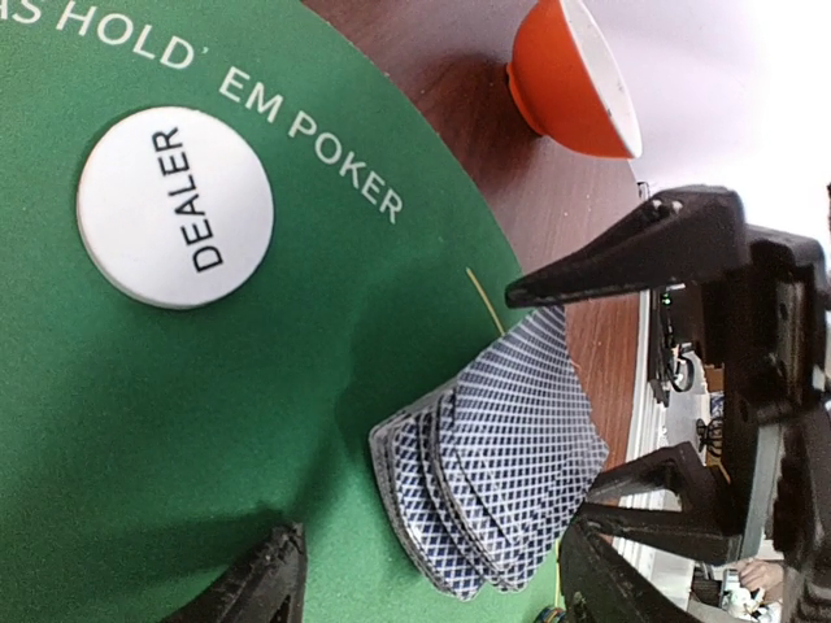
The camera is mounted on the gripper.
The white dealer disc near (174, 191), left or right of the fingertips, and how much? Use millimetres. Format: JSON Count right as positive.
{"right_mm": -56}
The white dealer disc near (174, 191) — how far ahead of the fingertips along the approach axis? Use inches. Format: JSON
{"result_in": 0.9}
